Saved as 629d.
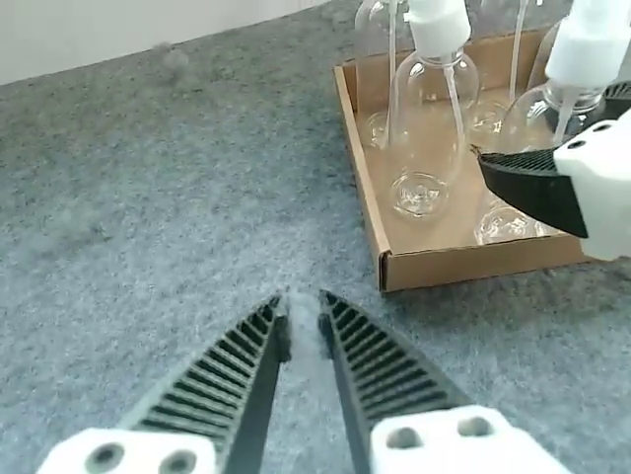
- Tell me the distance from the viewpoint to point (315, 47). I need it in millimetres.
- 376 millimeters
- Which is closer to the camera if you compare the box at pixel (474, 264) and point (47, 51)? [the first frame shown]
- the box at pixel (474, 264)
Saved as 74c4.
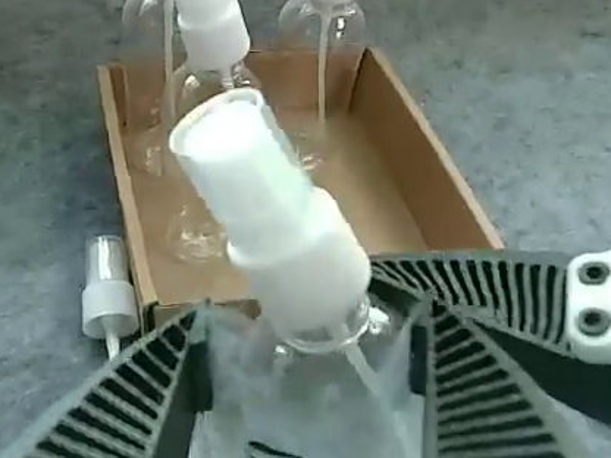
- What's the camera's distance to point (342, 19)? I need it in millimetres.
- 292 millimeters
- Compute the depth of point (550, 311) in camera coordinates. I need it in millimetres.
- 133 millimeters
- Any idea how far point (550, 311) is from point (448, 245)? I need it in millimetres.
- 182 millimeters
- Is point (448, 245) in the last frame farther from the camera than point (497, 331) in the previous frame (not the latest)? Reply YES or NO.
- YES
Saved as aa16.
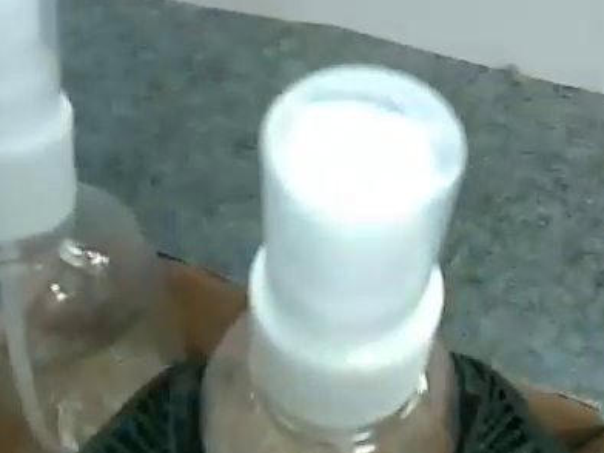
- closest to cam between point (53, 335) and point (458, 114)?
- point (53, 335)
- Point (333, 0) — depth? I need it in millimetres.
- 283 millimeters
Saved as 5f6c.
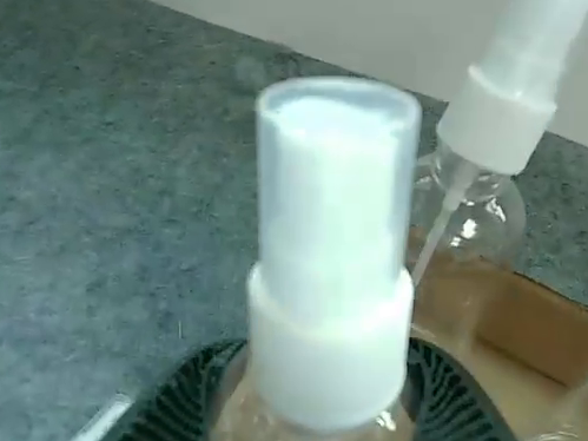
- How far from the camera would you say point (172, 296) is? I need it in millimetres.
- 222 millimeters
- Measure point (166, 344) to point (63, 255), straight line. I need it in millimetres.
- 66 millimeters
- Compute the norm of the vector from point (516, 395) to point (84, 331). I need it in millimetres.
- 167 millimeters
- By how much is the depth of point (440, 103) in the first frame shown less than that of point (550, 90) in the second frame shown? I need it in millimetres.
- 227 millimeters
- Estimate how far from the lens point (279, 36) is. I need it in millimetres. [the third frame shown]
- 291 millimeters
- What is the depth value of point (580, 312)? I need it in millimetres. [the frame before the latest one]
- 221 millimeters
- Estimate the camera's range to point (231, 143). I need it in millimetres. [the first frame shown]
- 321 millimeters
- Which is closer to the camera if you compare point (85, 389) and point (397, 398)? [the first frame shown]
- point (397, 398)
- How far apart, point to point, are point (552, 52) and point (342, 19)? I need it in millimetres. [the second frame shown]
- 230 millimeters
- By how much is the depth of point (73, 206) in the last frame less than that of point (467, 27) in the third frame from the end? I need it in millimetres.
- 215 millimeters
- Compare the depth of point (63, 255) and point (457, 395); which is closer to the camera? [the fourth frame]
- point (457, 395)
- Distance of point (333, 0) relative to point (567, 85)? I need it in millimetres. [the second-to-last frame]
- 102 millimeters
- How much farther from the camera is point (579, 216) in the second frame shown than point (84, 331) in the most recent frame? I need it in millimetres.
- 151 millimeters
